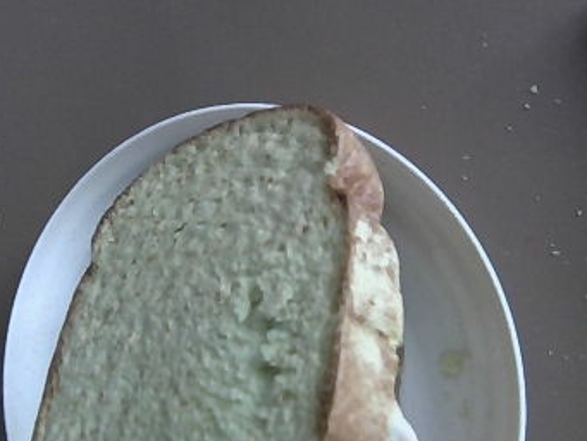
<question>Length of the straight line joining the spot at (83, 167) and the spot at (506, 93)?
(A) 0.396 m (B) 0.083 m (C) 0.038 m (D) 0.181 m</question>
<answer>D</answer>
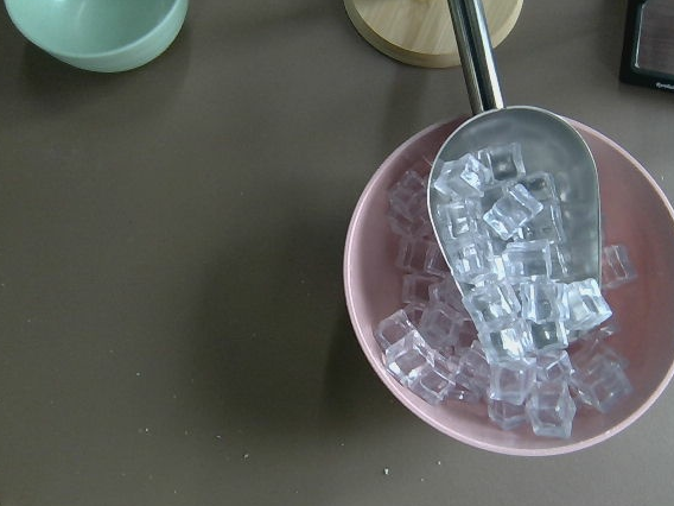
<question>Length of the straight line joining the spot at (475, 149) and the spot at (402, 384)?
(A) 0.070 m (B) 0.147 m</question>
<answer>B</answer>
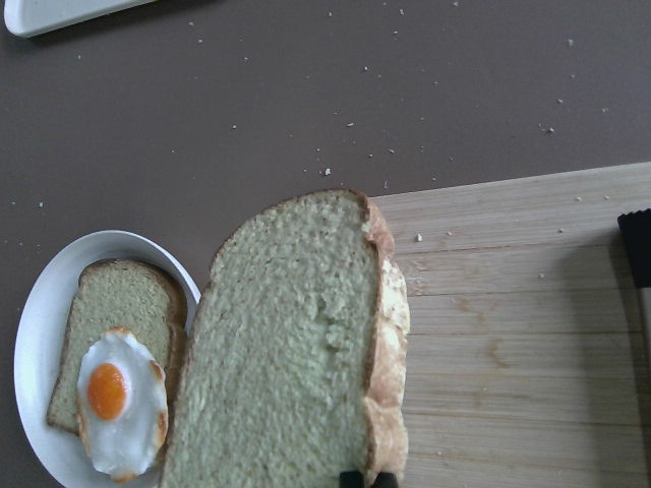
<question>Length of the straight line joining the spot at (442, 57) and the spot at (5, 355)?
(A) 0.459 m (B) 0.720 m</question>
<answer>A</answer>
